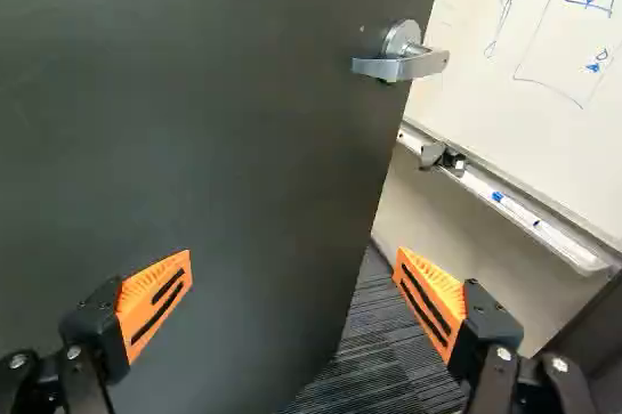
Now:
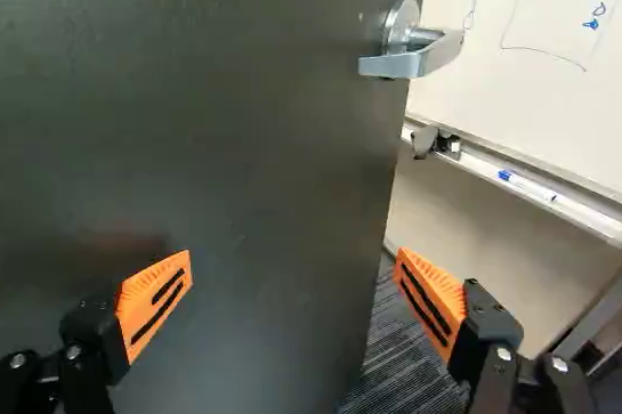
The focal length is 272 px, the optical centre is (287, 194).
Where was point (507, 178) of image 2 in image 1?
[499, 199]
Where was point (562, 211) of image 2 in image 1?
[541, 237]
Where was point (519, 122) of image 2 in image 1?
[519, 149]
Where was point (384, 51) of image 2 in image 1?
[383, 59]
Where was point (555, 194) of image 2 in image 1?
[538, 220]
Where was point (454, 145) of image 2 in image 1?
[459, 163]
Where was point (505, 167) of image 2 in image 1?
[499, 189]
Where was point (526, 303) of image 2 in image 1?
hidden
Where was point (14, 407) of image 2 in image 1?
on the gripper
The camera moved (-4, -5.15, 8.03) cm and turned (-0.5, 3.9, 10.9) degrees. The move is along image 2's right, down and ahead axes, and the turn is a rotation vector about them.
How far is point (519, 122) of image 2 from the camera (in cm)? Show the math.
In image 1: (519, 149)
Lens distortion: small
Corrected for the turn = (519, 149) rotated by (0.5, -3.9, -10.9) degrees = (477, 110)
Shift in x = 477 - 519 = -42 px
Pixels from centre = 477 - 287 = 190 px
Depth = (focal length × move right - pixels from centre × move ahead) / shift = (272 × (-4) - 190 × 8.03) / (-42) = (-1088 - 1525.7) / (-42) = -2613.7 / (-42) = 62.2 cm
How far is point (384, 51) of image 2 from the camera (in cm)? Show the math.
In image 1: (383, 59)
Lens distortion: small
Corrected for the turn = (383, 59) rotated by (0.5, -3.9, -10.9) degrees = (336, 45)
Shift in x = 336 - 384 = -48 px
Pixels from centre = 336 - 287 = 49 px
Depth = (focal length × move right - pixels from centre × move ahead) / shift = (272 × (-4) - 49 × 8.03) / (-48) = (-1088 - 393.47) / (-48) = -1481.47 / (-48) = 30.9 cm
